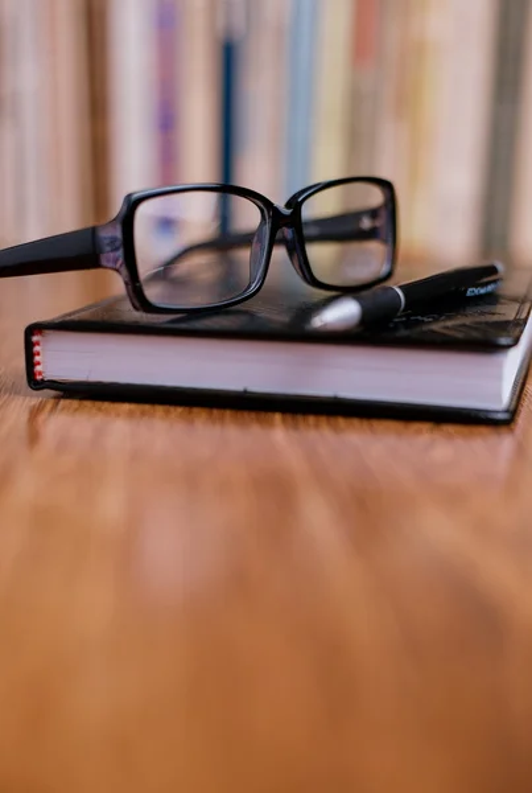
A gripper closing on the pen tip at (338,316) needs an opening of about 0.5 inches.
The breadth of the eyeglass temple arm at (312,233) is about 0.5 inches.
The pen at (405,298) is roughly 0.4 inches across.
